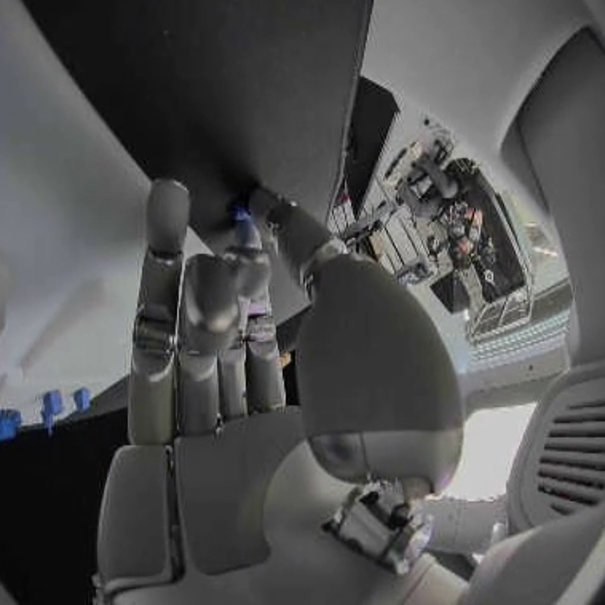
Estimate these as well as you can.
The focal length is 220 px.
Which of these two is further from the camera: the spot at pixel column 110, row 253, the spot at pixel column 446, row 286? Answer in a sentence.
In this photo, of the spot at pixel column 110, row 253 and the spot at pixel column 446, row 286, the more distant one is the spot at pixel column 446, row 286.

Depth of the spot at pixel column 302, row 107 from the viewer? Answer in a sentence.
The spot at pixel column 302, row 107 sits 78 mm from the camera.

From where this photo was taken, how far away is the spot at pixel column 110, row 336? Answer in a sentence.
The distance between the camera and the spot at pixel column 110, row 336 comes out to 113 mm.

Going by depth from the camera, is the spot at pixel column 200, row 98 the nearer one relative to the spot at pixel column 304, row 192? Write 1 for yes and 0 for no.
1

